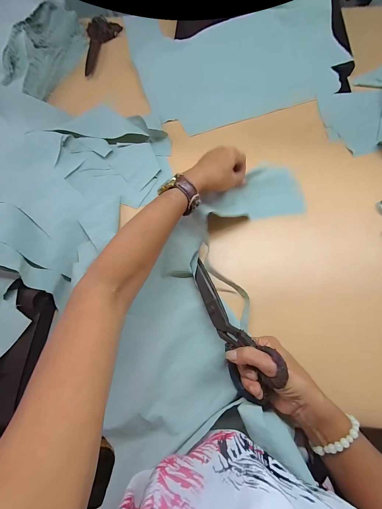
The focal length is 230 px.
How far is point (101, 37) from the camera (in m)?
0.573
